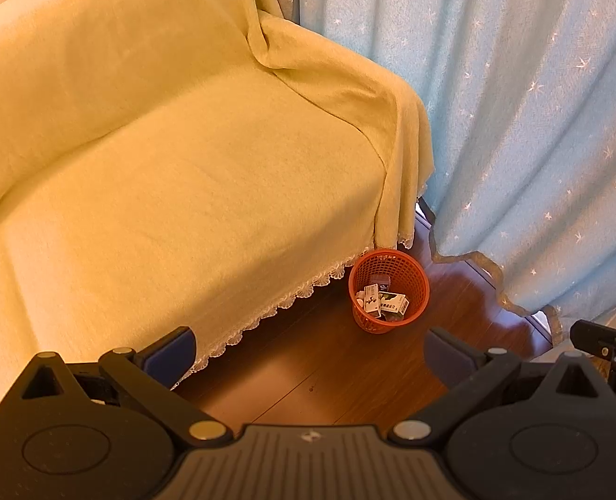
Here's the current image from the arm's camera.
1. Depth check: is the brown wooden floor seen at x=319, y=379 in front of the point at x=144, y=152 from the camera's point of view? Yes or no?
no
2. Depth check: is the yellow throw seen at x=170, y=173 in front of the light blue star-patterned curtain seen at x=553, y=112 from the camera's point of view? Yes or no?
no
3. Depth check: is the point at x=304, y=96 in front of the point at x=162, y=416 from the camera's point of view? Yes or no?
no
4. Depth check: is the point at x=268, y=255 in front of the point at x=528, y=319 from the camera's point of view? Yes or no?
yes
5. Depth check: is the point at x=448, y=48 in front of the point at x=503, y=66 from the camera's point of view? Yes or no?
no
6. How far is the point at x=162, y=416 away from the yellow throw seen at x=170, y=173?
0.772 m
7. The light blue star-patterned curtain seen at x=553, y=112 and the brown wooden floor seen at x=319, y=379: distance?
0.887 m
